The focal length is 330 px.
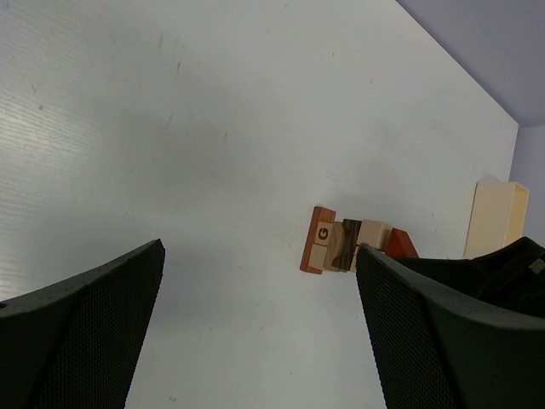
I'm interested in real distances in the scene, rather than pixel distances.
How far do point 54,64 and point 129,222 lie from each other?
0.506 feet

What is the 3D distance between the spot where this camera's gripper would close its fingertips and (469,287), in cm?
20.4

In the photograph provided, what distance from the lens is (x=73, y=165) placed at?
0.985 feet

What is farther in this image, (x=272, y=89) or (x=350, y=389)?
(x=350, y=389)

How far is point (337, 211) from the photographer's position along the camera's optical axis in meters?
0.485

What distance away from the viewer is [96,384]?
94 mm

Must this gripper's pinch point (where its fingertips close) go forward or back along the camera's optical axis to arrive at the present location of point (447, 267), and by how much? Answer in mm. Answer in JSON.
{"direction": "forward", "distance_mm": 132}

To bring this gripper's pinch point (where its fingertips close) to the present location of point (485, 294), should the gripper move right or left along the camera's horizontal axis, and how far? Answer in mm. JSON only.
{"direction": "right", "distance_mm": 166}

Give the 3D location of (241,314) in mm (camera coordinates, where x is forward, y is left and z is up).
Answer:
(407, 36, -132)

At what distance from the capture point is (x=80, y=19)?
29.5cm

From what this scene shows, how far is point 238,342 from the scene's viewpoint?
16.02 inches

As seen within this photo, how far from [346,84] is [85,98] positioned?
0.338m

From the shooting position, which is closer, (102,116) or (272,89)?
(102,116)

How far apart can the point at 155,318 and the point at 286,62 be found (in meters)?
0.338

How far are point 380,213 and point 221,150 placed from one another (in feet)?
0.952

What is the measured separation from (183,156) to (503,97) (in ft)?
2.391

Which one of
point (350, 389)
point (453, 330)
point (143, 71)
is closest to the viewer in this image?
point (453, 330)

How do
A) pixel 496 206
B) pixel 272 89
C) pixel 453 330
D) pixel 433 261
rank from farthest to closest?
pixel 496 206, pixel 272 89, pixel 433 261, pixel 453 330

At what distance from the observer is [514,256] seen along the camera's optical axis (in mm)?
239

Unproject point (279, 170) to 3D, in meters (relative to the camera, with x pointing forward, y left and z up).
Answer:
(0.424, -0.011, 0.045)

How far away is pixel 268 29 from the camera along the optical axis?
402 millimetres

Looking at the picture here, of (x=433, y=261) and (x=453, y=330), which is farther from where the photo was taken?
(x=433, y=261)

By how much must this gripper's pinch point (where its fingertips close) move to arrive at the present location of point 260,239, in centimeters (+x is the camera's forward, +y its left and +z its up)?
(26.5, 0.8, -2.2)

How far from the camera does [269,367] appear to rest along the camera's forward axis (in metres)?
0.436

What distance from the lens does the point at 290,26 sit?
1.375ft

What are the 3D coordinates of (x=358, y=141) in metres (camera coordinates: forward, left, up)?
(0.499, -0.131, 0.098)

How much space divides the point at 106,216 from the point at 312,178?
10.20 inches
